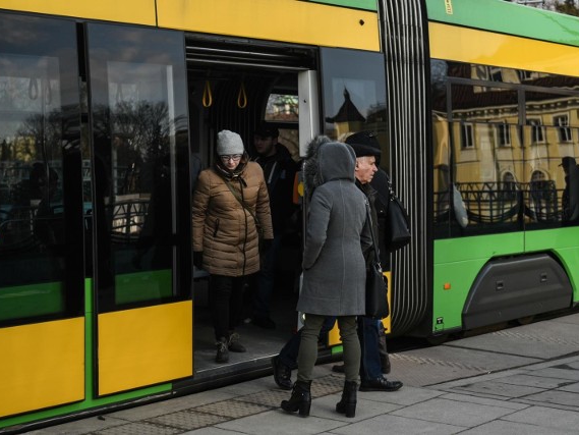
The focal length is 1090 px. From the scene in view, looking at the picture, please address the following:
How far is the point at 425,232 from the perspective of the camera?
8.87 metres

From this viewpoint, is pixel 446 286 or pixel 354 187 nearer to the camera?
pixel 354 187

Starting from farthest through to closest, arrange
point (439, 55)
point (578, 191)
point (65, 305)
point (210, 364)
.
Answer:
point (578, 191) → point (439, 55) → point (210, 364) → point (65, 305)

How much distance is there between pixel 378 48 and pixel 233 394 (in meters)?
3.00

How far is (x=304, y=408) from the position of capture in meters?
6.57

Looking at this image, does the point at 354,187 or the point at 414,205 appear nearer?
the point at 354,187

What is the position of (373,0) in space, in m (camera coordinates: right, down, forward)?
(0.66, -1.69, 8.51)

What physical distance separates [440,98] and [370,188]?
7.05ft

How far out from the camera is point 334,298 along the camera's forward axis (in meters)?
6.47

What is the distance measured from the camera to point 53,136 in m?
6.14

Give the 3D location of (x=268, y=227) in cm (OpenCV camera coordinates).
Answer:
(-16, 8, 810)

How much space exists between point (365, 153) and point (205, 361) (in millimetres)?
1849

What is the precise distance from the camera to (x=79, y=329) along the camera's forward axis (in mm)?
6248

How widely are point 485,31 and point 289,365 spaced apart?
12.9 feet

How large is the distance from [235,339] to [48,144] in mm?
2411

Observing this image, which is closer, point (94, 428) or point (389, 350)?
point (94, 428)

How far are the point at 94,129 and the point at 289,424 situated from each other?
6.76ft

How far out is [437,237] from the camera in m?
8.98

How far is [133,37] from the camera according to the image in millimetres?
6597

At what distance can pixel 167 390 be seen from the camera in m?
6.88

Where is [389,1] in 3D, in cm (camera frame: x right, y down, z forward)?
(79, -171, 865)

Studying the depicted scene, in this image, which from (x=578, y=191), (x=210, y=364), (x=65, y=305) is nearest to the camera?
(x=65, y=305)

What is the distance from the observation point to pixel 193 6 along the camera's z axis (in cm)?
699
